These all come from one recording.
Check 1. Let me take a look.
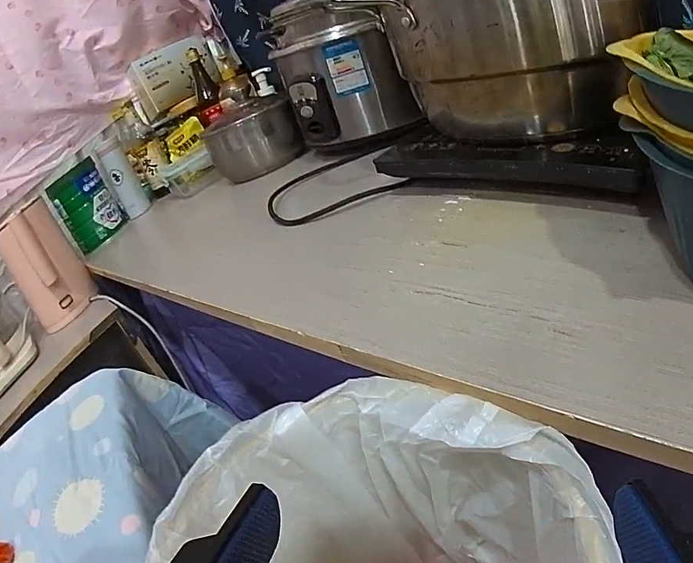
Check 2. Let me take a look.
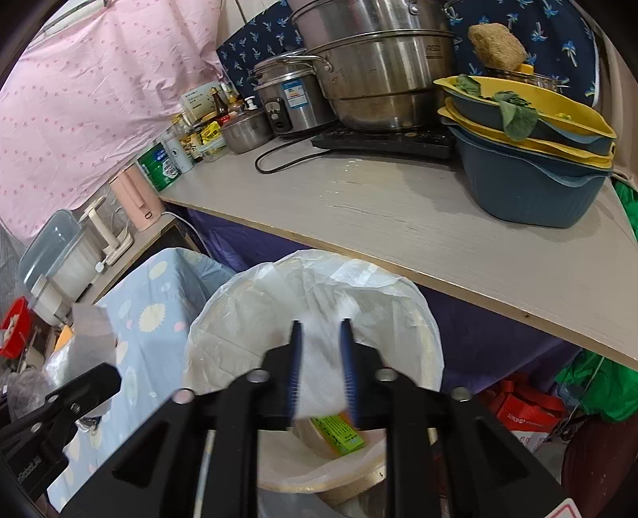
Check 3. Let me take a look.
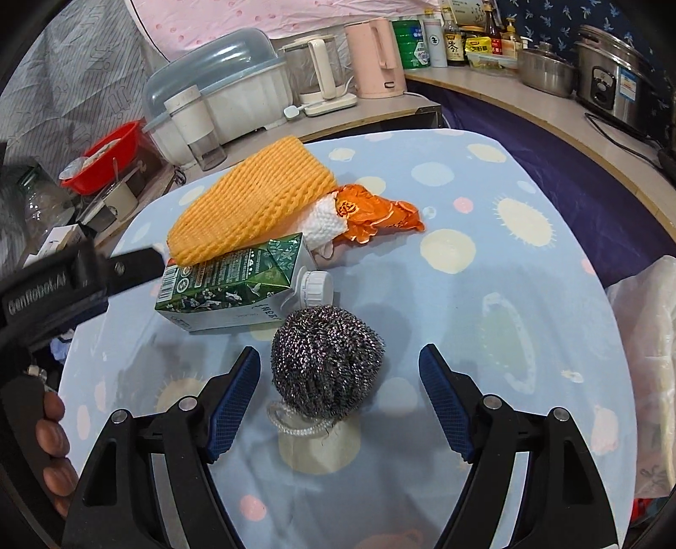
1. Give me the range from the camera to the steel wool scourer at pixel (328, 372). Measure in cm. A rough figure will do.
11 cm.
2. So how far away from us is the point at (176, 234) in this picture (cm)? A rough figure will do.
16 cm.
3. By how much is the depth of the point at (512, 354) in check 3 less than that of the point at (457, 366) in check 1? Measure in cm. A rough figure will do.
13 cm.
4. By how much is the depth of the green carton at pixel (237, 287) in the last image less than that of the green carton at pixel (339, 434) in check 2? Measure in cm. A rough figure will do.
13 cm.
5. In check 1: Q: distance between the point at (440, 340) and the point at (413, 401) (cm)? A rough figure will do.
5 cm.
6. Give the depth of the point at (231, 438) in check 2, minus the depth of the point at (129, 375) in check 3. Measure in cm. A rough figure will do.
-13 cm.
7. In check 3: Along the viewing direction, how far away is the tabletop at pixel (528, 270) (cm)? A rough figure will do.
17 cm.
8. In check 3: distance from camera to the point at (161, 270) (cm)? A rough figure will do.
12 cm.
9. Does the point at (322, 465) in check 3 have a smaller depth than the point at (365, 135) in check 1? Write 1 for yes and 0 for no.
1
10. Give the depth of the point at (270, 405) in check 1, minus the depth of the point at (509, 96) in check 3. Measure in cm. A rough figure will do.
46 cm.
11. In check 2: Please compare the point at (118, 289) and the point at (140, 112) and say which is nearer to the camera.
The point at (118, 289).
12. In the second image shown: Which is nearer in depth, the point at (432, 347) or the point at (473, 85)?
The point at (432, 347).
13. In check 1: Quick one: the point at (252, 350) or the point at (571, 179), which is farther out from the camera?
The point at (252, 350).
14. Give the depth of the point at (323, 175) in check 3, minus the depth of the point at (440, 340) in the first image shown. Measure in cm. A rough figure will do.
-12 cm.
